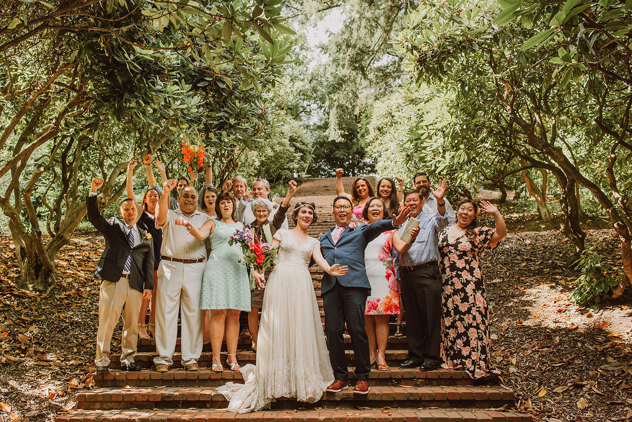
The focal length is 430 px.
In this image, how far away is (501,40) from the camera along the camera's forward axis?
560 cm

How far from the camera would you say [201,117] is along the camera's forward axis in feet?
16.7

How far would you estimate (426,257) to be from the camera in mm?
4797

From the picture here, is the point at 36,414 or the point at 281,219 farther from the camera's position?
the point at 281,219

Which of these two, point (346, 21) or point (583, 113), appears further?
point (346, 21)

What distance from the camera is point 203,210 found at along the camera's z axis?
17.1 ft

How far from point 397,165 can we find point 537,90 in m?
5.27

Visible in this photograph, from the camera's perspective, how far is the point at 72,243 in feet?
34.6

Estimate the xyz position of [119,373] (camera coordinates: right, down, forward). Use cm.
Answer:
(-213, 177, 463)

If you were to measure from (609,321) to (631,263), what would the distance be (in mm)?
793

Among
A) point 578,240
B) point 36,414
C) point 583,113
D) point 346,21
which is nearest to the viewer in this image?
point 36,414

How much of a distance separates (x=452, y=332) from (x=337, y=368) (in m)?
1.34

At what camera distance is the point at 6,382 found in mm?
4617

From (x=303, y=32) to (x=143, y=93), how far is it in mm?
10283

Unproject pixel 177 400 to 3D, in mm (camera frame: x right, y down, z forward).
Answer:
(-1389, 1902, 4297)

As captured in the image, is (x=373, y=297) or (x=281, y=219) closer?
(x=373, y=297)

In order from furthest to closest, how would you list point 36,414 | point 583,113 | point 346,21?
1. point 346,21
2. point 583,113
3. point 36,414

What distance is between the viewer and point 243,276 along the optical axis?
4.86 m

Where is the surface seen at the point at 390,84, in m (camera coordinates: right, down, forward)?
(2.56, -4.36, 14.70)

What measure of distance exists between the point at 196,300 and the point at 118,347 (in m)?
1.68

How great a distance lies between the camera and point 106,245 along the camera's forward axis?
486 cm

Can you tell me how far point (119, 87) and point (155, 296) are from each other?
230cm

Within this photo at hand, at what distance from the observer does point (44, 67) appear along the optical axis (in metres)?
6.86
